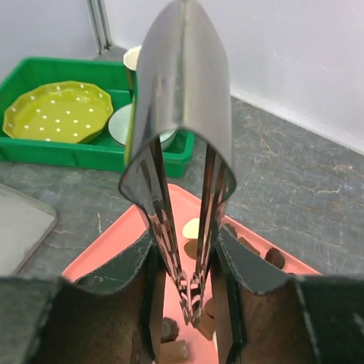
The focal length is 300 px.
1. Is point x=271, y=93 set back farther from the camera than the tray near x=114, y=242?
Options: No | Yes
Yes
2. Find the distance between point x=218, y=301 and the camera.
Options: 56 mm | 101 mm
101 mm
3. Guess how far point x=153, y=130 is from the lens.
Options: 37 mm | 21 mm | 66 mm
66 mm
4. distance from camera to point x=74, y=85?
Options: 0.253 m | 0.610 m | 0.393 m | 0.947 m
0.610 m
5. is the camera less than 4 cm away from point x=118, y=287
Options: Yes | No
No
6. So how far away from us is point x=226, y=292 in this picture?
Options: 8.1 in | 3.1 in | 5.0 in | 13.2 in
3.1 in
